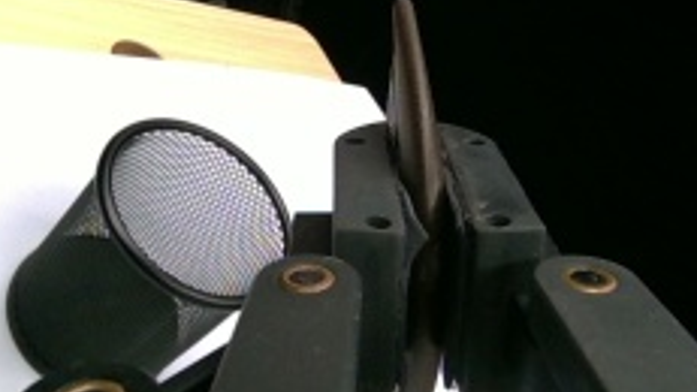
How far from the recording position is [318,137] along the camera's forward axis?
0.55 meters

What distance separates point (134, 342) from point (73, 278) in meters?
0.04

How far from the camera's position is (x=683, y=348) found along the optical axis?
64mm

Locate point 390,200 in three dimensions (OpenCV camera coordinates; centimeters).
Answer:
(0.6, 0.1, 9.3)

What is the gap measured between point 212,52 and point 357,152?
0.47m

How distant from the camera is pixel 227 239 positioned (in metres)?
0.32

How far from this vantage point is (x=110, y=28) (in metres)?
0.48

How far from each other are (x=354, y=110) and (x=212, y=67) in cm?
16.3

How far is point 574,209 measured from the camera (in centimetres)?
123.7

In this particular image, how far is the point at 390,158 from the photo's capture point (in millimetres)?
111

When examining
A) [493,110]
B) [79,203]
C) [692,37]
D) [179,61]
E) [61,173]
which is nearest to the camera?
[79,203]

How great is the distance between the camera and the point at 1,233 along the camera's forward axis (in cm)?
31.4

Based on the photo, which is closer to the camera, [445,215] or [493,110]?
[445,215]

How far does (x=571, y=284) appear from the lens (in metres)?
0.07

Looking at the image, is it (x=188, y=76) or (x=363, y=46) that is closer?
(x=188, y=76)

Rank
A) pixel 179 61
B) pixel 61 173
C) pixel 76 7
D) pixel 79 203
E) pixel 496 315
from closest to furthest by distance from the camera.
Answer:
pixel 496 315 → pixel 79 203 → pixel 61 173 → pixel 76 7 → pixel 179 61

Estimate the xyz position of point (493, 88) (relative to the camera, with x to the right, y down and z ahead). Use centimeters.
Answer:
(29.4, -21.8, 131.9)

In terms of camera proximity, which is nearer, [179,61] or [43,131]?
[43,131]

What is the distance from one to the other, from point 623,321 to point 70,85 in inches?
15.40

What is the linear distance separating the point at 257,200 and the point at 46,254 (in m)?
0.09

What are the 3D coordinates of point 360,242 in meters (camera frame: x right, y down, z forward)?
(0.002, 0.006, 0.084)

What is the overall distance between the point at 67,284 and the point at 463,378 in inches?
8.45

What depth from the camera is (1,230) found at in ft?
1.03
